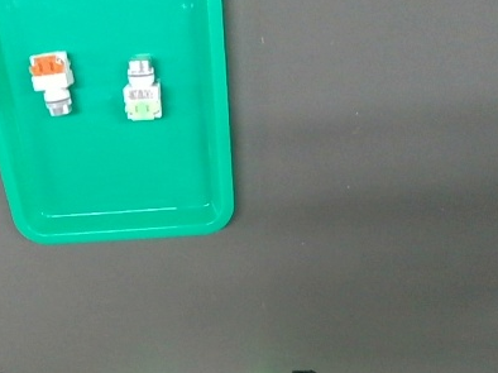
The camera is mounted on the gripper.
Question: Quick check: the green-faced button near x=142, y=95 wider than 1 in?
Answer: Yes.

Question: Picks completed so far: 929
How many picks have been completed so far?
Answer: So far, 929 picks have been completed.

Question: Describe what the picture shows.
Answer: Two small white parts, one with an orange section and one with a light green section, lie in a green tray on a dark grey surface.

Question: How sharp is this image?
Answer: Slightly soft and grainy

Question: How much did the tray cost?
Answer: I can't tell the tray's price from a photo.

